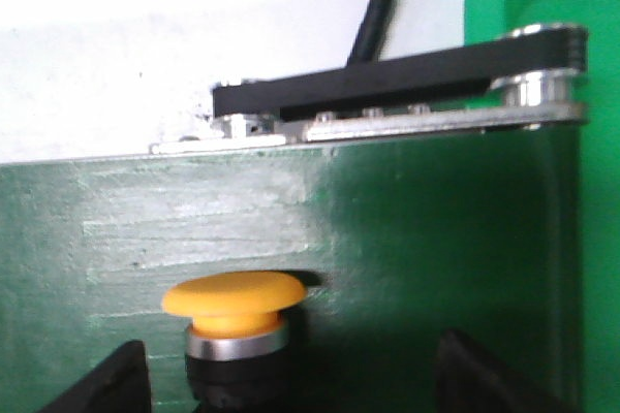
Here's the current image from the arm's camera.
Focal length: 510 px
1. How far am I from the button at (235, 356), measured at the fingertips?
2.9 cm
